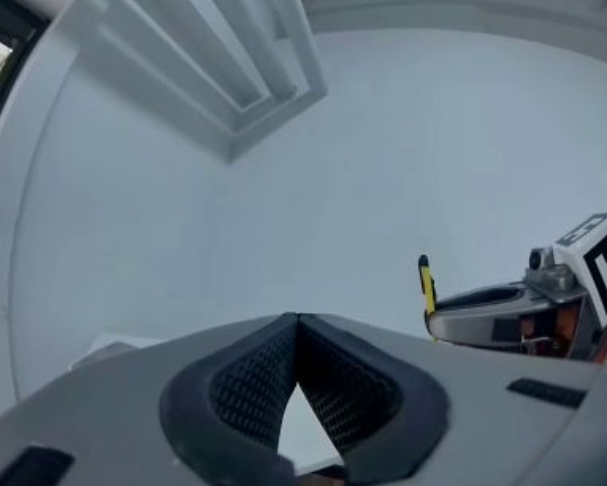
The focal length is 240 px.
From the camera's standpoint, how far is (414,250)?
0.970 m

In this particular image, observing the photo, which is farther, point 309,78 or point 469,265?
point 309,78

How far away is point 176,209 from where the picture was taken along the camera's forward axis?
98.7 centimetres

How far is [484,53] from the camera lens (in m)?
0.875

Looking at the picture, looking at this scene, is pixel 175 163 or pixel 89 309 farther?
pixel 175 163

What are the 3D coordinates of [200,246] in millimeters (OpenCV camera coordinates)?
(-528, 27, 1180)

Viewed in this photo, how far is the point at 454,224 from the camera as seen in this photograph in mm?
925

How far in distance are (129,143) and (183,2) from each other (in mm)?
606

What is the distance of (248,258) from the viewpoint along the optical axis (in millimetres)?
1190

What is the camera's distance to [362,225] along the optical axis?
1.041 meters

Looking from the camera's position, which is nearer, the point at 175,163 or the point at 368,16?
the point at 175,163

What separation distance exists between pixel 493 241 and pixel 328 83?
1145 millimetres

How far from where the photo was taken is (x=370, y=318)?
100.8cm

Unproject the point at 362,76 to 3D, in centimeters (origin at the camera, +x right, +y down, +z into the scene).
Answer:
(33.1, -88.9, 107.9)

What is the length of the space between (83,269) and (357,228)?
105.6 cm

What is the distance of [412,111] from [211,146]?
1042mm

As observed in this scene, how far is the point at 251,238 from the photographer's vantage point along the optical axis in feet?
3.914

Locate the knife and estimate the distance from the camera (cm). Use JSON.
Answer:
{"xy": [427, 284], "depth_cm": 21.0}
